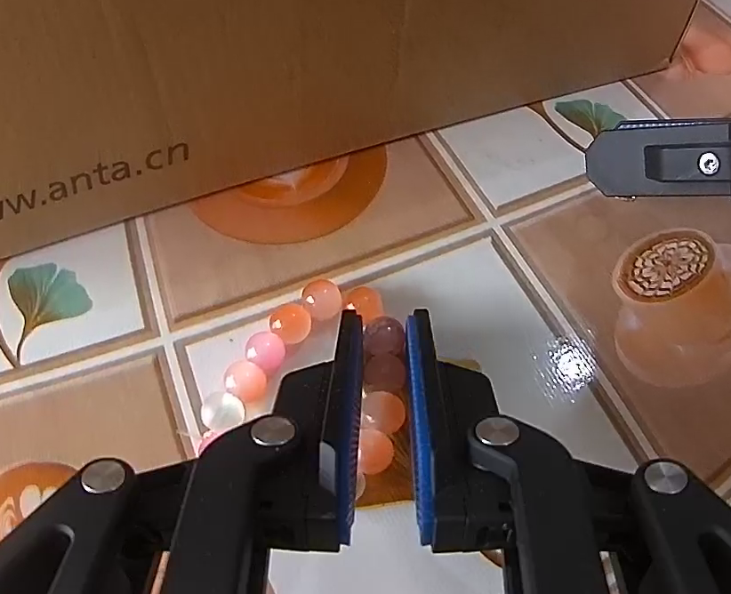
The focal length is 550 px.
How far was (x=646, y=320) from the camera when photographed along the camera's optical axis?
0.454ft

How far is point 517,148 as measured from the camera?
171 millimetres

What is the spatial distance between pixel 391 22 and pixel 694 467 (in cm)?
13.9

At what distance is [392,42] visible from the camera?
13.3cm

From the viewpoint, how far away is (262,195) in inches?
6.21

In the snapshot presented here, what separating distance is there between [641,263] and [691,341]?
2.9cm

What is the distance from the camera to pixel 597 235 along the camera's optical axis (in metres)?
0.15

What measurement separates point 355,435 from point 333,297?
0.182 feet

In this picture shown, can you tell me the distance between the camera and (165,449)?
119 millimetres

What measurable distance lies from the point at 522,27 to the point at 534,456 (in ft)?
0.42

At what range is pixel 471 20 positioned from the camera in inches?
5.39

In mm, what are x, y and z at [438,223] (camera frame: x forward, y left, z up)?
(155, -21, 21)

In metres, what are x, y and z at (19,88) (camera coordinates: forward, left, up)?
(0.099, 0.079, 0.043)

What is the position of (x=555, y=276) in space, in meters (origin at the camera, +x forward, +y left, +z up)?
(0.146, -0.053, 0.004)

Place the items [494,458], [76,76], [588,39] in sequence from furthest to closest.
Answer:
1. [588,39]
2. [76,76]
3. [494,458]

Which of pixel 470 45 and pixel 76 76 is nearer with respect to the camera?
pixel 76 76

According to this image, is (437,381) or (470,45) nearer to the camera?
(437,381)

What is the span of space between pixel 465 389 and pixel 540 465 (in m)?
0.02

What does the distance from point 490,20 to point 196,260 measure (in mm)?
108

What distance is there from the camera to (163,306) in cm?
13.8

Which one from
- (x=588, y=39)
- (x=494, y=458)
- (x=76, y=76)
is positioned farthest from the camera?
(x=588, y=39)

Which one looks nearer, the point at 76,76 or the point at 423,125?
the point at 76,76

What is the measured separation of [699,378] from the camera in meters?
0.13
